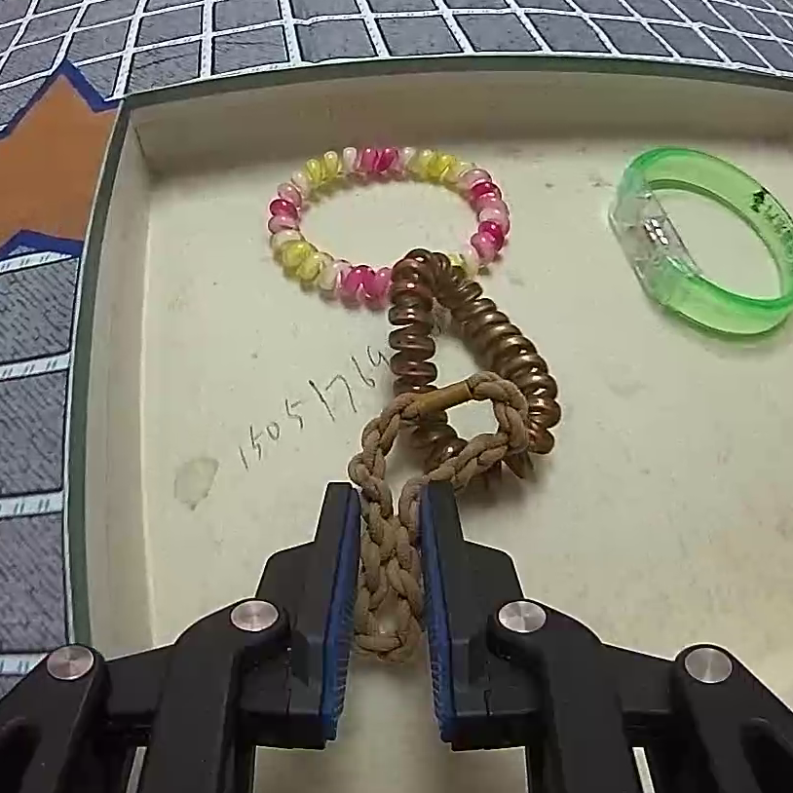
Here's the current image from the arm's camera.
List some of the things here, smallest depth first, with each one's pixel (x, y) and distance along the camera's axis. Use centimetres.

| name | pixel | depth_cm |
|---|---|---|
| brown coiled hair tie | [422, 280] | 15.6 |
| colorful beaded bracelet | [331, 276] | 16.9 |

